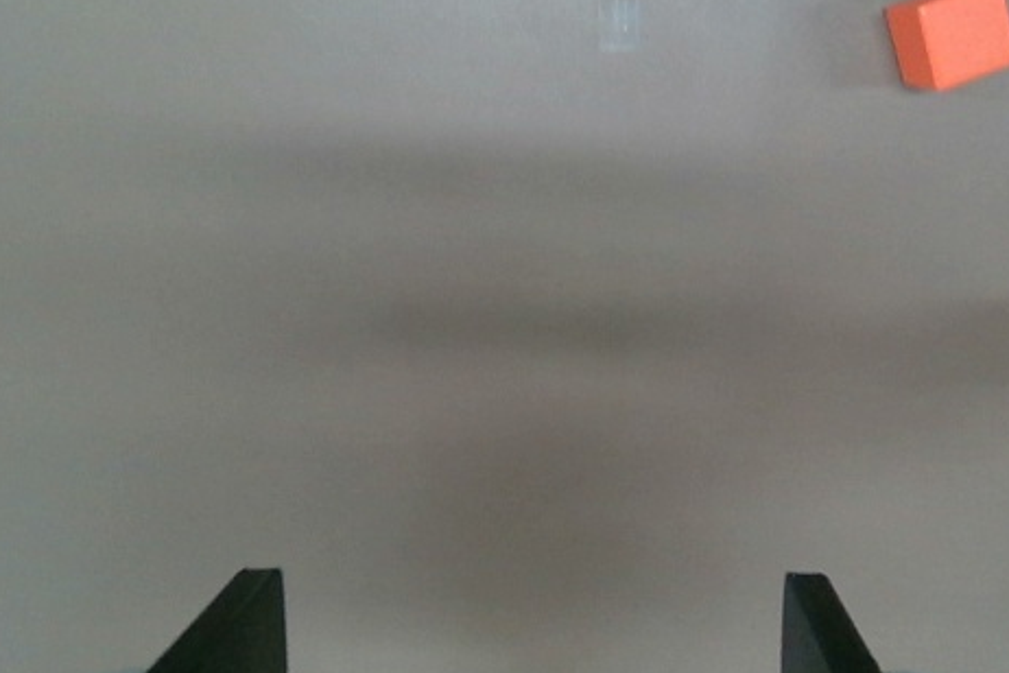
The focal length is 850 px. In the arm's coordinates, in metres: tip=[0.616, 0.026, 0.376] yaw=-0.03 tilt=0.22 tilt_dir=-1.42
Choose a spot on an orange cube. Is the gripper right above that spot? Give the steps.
Orange cube: pixel (955, 33)
Where the gripper would land: (546, 187)
Offset right in the picture ≈ 0.230 m
Offset up in the picture ≈ 0.089 m
Picture right, in the arm's axes = (cos(yaw), sin(yaw)) = (cos(-0.03), sin(-0.03)) = (1.000, -0.030)
Picture up, in the arm's axes = (-sin(yaw), cos(yaw)) = (0.030, 1.000)
Move = offset right × picture right + offset up × picture up = 0.230 × (1.000, -0.030) + 0.089 × (0.030, 1.000) = (0.233, 0.082) m
Goal = tip + move = (0.616, 0.026) + (0.233, 0.082) = (0.849, 0.108) m
Distance to move = √(0.233² + 0.082²) = 0.247 m
Lined up (within 0.02 m)? 0.247 ≥ 0.02, so no
